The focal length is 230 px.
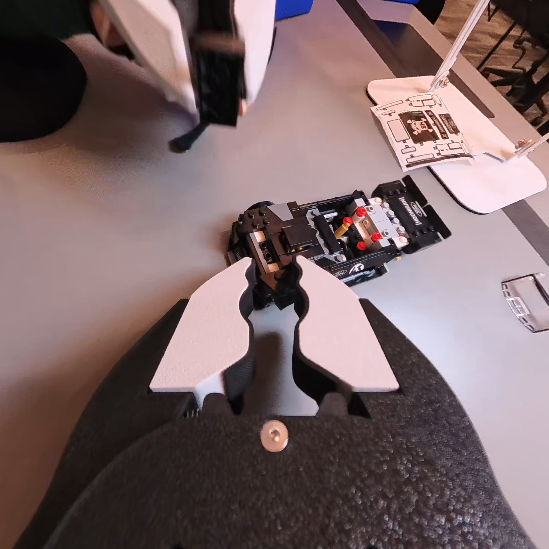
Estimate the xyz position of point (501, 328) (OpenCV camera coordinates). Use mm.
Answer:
(192, 45, 195)

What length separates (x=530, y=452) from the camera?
6.24 inches

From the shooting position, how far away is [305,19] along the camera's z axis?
13.77 inches

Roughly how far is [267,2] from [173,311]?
12.6 cm

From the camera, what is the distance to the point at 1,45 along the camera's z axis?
178 millimetres

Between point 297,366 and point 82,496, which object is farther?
point 297,366

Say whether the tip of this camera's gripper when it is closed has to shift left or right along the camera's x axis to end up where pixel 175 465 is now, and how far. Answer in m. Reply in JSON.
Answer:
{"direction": "left", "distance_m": 0.019}

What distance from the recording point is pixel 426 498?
0.135 ft

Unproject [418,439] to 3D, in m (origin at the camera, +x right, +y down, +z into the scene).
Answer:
(0.033, 0.037, 0.052)

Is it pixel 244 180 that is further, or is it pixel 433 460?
pixel 244 180

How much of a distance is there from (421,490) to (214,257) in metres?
0.156

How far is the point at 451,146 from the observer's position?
261 mm

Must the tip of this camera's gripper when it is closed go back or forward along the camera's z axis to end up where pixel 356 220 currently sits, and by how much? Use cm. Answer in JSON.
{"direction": "forward", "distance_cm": 4.0}

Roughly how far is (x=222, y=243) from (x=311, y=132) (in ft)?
0.551

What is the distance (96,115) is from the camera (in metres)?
0.200

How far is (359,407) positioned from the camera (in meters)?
0.061

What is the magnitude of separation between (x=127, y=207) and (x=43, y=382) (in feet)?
0.391

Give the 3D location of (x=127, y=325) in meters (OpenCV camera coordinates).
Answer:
(-0.091, 0.032, 0.142)

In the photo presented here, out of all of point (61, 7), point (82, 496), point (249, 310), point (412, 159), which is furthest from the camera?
point (412, 159)

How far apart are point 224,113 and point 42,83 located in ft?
0.663

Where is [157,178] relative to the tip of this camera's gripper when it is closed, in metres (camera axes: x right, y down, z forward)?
(-0.096, -0.070, 0.044)

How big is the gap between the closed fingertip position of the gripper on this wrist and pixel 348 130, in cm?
21.3

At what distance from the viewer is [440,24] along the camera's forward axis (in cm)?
248.5

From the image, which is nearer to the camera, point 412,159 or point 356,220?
point 356,220

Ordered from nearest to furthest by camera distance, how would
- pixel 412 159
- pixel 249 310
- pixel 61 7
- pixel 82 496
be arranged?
pixel 82 496 < pixel 249 310 < pixel 61 7 < pixel 412 159

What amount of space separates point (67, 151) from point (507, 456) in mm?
388

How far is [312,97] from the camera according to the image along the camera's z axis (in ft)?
0.901
